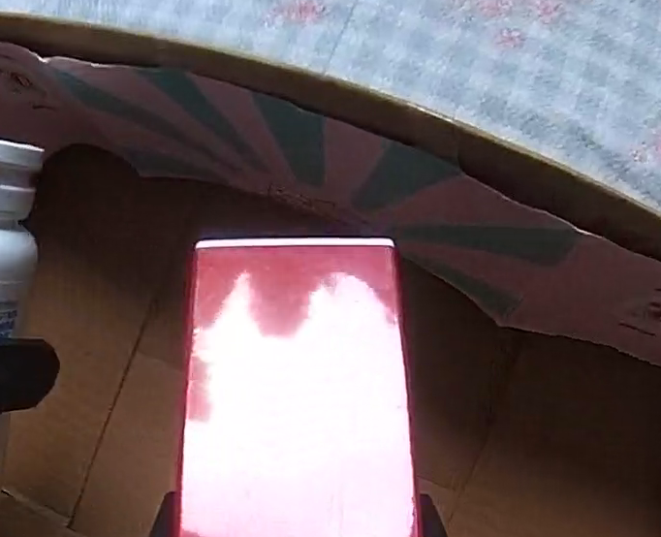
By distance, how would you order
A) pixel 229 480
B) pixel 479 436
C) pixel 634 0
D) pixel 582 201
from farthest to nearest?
pixel 634 0
pixel 479 436
pixel 582 201
pixel 229 480

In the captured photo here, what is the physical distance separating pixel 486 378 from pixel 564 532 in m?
0.062

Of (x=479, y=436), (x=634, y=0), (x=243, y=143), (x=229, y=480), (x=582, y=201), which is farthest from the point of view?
(x=634, y=0)

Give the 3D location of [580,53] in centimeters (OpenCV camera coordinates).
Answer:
(10.2, -9.1, 21.8)

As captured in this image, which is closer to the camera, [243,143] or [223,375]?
[223,375]

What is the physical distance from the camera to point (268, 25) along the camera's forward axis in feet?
0.776

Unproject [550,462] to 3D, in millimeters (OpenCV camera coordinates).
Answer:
(77, 65, 188)

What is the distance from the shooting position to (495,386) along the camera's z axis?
0.640 feet

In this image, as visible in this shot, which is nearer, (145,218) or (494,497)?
(494,497)

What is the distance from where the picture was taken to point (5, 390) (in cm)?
11.2

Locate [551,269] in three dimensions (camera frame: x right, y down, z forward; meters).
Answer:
(0.056, -0.001, 0.143)

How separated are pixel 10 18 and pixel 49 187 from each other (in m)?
0.098

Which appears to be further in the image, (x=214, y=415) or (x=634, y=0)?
(x=634, y=0)

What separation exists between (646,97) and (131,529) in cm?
26.6

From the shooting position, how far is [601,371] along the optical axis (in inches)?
7.49

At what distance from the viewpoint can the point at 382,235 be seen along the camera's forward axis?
0.190 meters

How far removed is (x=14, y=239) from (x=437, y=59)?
0.559 ft

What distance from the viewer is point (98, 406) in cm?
21.1

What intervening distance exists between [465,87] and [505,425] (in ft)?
0.415

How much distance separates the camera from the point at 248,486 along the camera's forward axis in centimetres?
9.3

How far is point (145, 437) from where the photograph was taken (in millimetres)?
206

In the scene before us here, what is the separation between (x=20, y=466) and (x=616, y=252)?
0.741 feet

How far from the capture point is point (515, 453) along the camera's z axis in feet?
0.623
